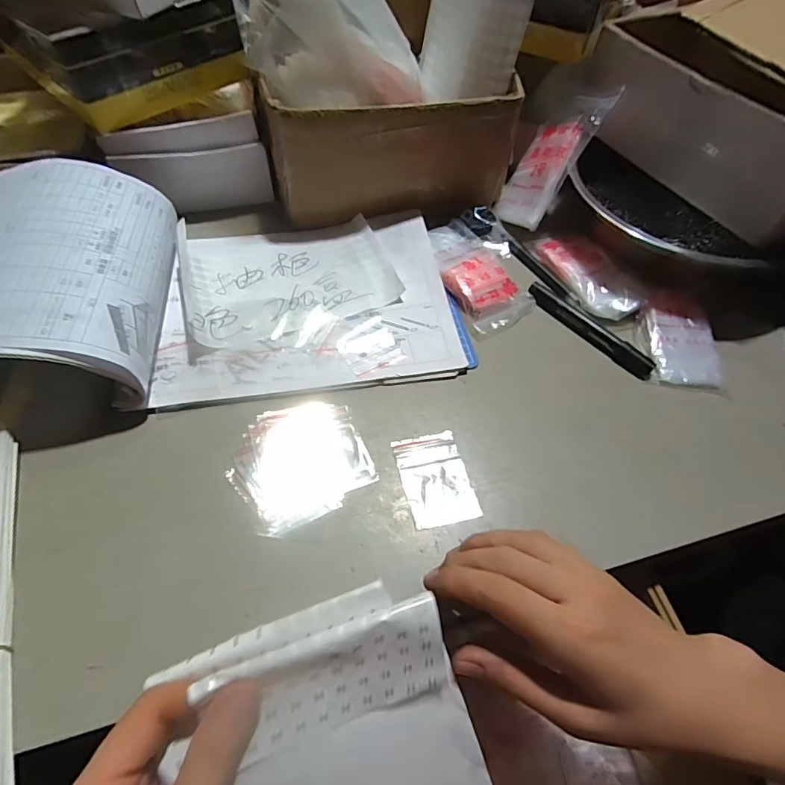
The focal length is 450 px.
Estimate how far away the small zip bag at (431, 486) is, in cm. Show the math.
Opposite edges: (424, 435), (449, 525)
Actual span ≈ 6.8 cm
Apparent span = sqrt((449 - 424)^2 + (525 - 435)^2) = 93 px
Distance from the camera = focal length * actual span / apparent span = 450 * 6.8 / 93 = 32.9 cm
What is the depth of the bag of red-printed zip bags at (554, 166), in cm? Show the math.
Opposite edges: (592, 93), (509, 224)
Actual span ≈ 16.7 cm
Apparent span = sqrt((592 - 509)^2 + (224 - 93)^2) = 155 px
Distance from the camera = focal length * actual span / apparent span = 450 * 16.7 / 155 = 48.5 cm
